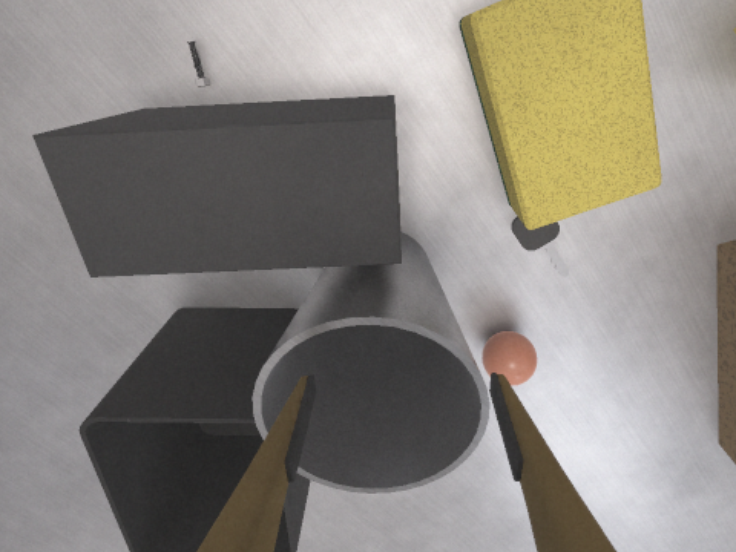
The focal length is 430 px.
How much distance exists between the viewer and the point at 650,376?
277mm

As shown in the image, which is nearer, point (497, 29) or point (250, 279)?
point (497, 29)

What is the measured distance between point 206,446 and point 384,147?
25.6 cm

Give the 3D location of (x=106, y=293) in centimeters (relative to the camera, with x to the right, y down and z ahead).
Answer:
(-15.5, 1.0, 26.9)

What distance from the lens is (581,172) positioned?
181mm

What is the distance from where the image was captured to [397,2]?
186 millimetres

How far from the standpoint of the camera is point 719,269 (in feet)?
0.767

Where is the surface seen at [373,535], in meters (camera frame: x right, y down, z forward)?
(0.006, 0.216, 0.370)

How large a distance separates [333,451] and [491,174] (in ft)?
0.503

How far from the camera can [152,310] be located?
273 millimetres

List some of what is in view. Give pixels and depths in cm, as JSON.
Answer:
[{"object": "bin", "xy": [187, 462], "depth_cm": 29.4}, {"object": "box", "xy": [230, 186], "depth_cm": 15.5}, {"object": "sponge", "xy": [568, 91], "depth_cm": 16.6}, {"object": "bolt", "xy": [198, 68], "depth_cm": 20.1}, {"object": "cup", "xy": [377, 377], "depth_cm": 22.2}, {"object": "key", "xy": [540, 241], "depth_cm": 23.3}]

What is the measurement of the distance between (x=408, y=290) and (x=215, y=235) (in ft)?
0.246

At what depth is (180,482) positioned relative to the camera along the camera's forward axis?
0.925 ft

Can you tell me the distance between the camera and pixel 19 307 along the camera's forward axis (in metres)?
0.277

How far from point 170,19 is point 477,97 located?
145 millimetres

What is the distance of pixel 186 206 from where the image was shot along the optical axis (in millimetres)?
159
